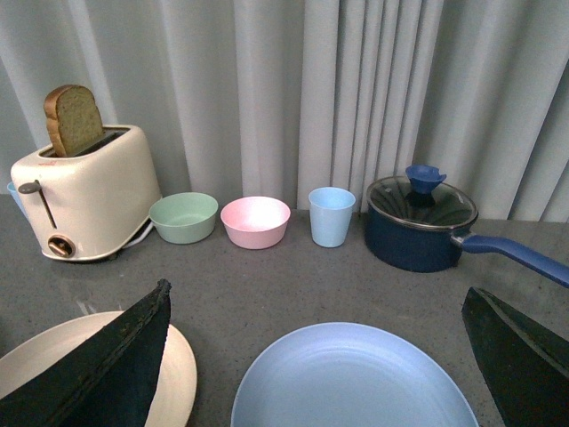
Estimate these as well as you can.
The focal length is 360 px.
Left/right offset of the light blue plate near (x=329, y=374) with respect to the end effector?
It comes to 40 millimetres to the right.
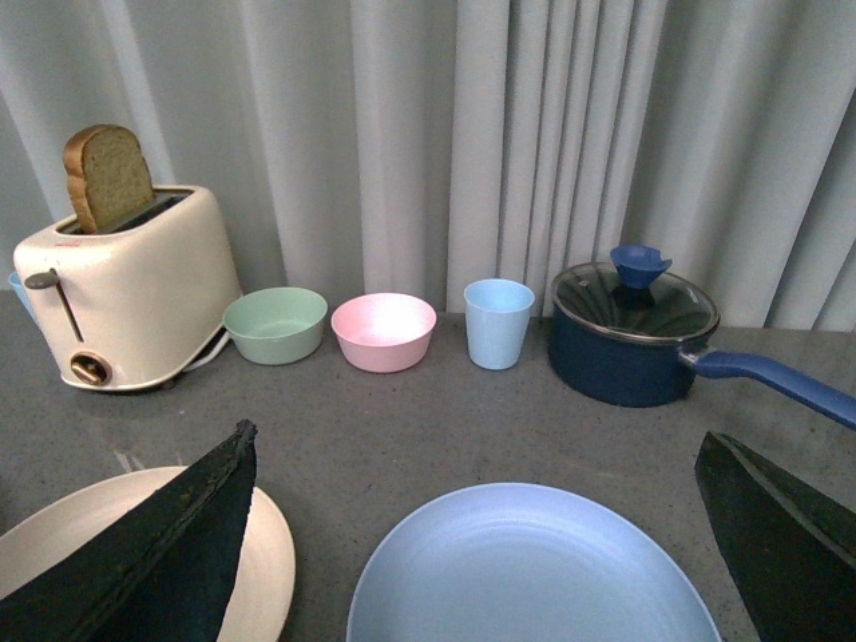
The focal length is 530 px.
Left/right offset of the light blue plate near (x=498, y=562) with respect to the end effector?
It comes to 42 millimetres to the right.
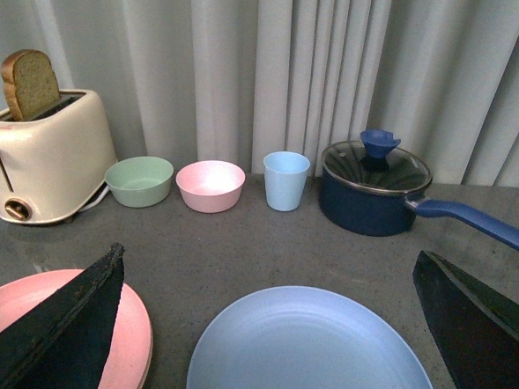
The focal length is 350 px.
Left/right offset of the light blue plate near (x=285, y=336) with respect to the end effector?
It comes to 44 millimetres to the right.
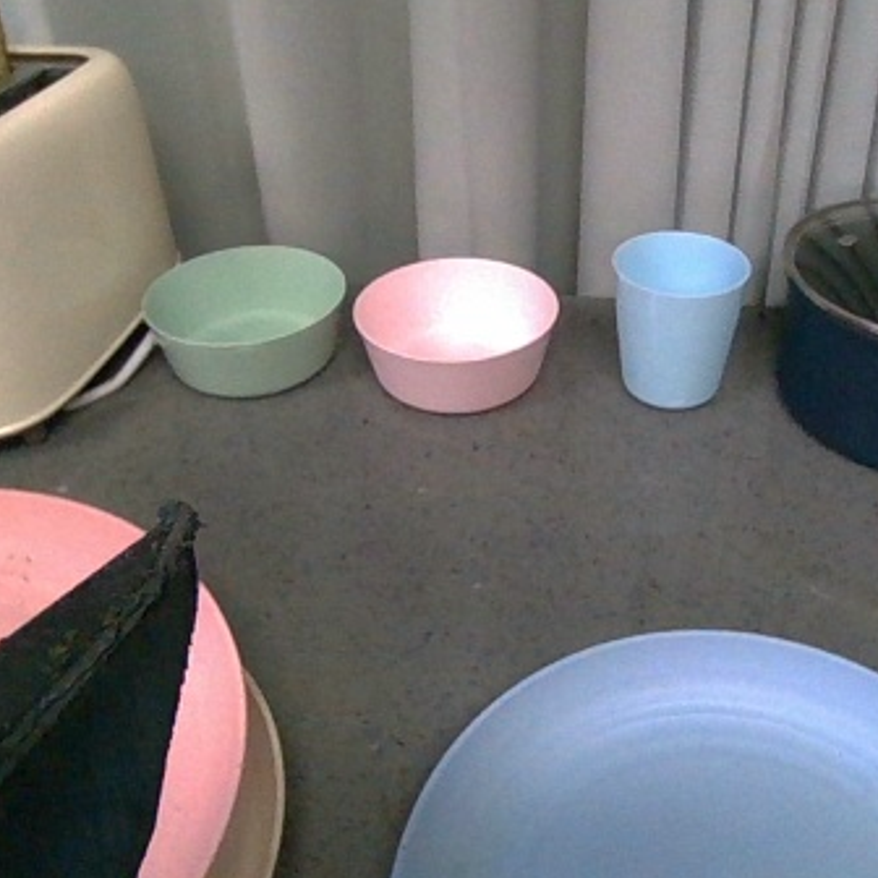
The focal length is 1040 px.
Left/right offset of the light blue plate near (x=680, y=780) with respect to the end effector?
It comes to 45 millimetres to the right.
